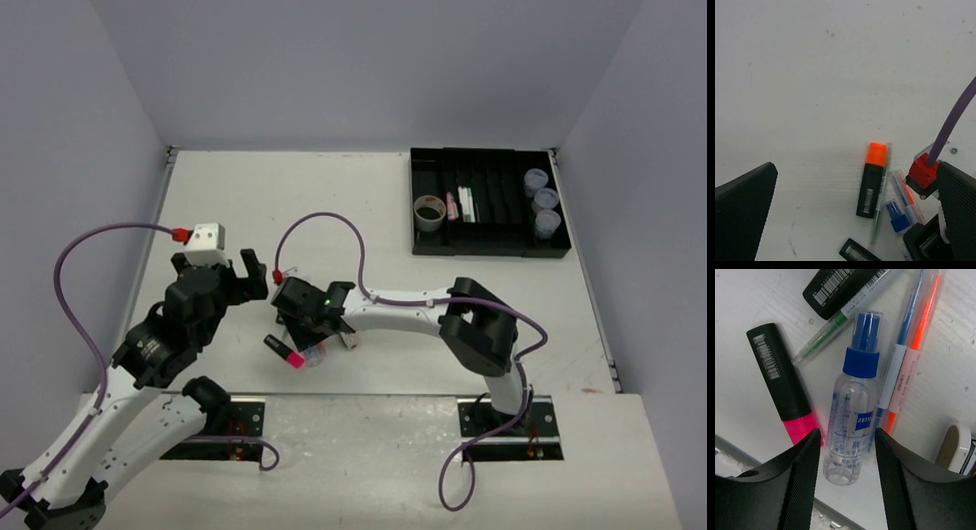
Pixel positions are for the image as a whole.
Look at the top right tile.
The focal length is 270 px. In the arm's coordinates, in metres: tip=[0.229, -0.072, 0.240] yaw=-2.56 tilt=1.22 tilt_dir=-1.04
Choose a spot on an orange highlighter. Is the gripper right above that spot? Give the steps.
Orange highlighter: pixel (874, 181)
Going straight down, the gripper lands at: (836, 218)
Error right in the picture ≈ 0.049 m
Error up in the picture ≈ 0.048 m
Picture right, in the arm's axes = (cos(yaw), sin(yaw)) = (cos(-2.56), sin(-2.56)) = (-0.836, -0.549)
Picture up, in the arm's axes = (-sin(yaw), cos(yaw)) = (0.549, -0.836)
Move = error right × picture right + error up × picture up = 0.049 × (-0.836, -0.549) + 0.048 × (0.549, -0.836) = (-0.015, -0.067) m
Goal = tip + move = (0.229, -0.072) + (-0.015, -0.067) = (0.214, -0.139) m
Distance to move = √((-0.015)² + (-0.067)²) = 0.069 m
Lined up (within 0.02 m)? 0.069 ≥ 0.02, so no
